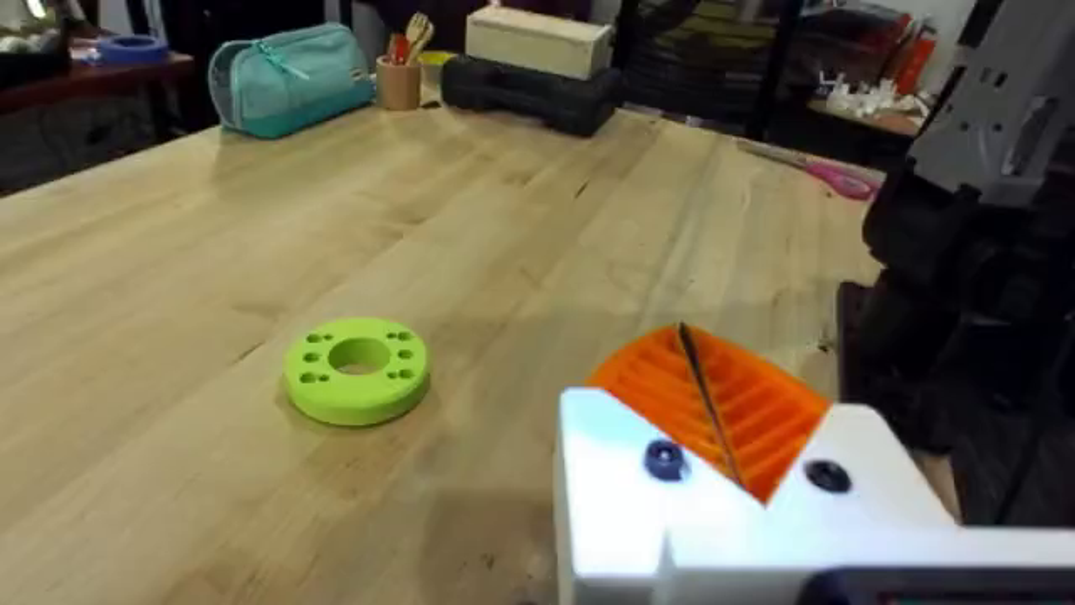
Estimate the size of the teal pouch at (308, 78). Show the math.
True size ≈ 20.8 cm
Edge pixels: (213, 98), (367, 67)
Size in pixels = sqrt((367 - 213)^2 + (98 - 67)^2) = 157 px
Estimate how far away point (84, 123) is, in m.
2.393
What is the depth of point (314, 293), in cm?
47.4
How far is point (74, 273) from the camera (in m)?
0.461
